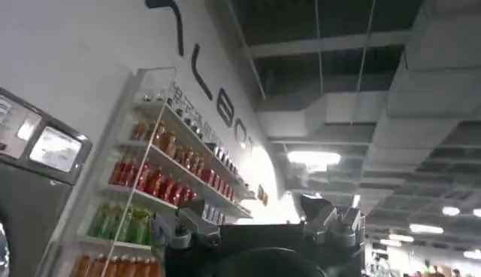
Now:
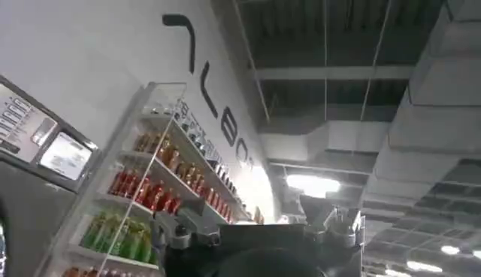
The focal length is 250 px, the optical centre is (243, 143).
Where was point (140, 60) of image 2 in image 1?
[126, 47]
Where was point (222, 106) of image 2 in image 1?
[216, 87]
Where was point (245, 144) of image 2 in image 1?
[243, 124]
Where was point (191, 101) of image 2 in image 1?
[182, 85]
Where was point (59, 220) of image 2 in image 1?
[58, 212]
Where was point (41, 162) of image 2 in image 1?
[31, 157]
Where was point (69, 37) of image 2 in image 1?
[49, 28]
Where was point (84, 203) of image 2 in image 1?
[87, 195]
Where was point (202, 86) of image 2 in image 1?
[194, 68]
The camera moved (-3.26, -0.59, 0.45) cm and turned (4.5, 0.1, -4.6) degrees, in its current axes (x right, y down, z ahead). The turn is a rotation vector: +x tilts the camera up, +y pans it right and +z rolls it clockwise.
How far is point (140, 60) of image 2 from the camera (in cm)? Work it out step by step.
In image 1: (126, 47)
Lens distortion: small
Corrected for the turn = (126, 47) rotated by (-4.5, -0.1, 4.6) degrees = (136, 60)
Shift in x = 136 - 140 = -4 px, too small to triangulate
Depth by eye ≈ 204.2 cm
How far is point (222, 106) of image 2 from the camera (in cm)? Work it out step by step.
In image 1: (216, 87)
Lens distortion: small
Corrected for the turn = (216, 87) rotated by (-4.5, -0.1, 4.6) degrees = (220, 105)
Shift in x = 220 - 222 = -2 px, too small to triangulate
Depth by eye ≈ 365.7 cm
